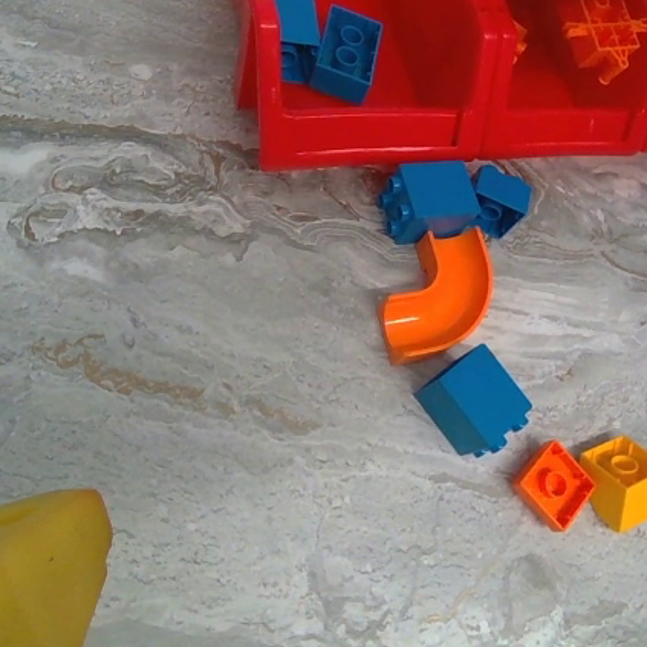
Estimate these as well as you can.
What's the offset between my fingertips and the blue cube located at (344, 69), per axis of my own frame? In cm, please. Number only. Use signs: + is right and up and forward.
(-3.3, 4.2, 28.2)
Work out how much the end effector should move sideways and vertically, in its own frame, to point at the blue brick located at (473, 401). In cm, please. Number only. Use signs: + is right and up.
(3.2, -9.0)
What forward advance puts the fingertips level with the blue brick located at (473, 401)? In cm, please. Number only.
15.8
